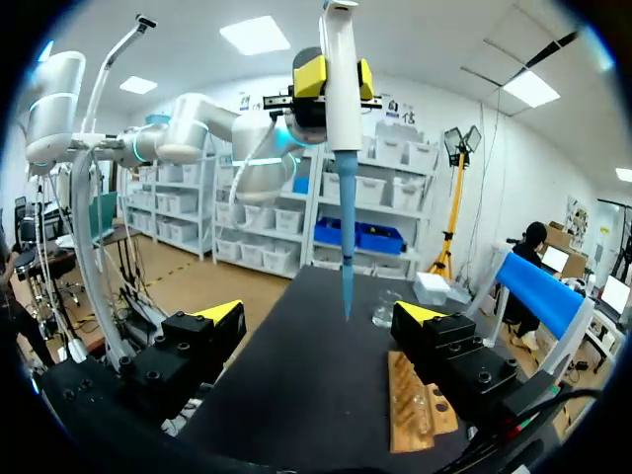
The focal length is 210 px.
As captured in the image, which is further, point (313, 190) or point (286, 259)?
point (286, 259)

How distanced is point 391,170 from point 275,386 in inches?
87.98

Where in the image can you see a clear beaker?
[384,314]

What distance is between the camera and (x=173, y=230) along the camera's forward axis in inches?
97.21

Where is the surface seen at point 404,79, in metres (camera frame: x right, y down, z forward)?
(1.068, -1.924, 1.978)

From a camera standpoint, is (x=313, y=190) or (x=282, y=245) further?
(x=282, y=245)

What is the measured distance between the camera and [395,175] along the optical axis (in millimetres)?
2130

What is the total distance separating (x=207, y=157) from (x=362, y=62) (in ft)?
8.817

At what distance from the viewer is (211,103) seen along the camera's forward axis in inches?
17.14

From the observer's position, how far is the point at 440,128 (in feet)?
6.653

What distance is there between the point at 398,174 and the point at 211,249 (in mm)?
2566

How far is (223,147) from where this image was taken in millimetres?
2098

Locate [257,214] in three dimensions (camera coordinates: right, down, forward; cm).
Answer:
(-64.1, -16.3, 205.0)

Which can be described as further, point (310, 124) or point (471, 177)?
point (471, 177)

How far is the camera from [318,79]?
11.6 centimetres

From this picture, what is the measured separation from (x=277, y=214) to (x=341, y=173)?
2.031 meters

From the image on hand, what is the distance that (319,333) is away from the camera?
45.0 centimetres

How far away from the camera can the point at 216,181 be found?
6.852 feet
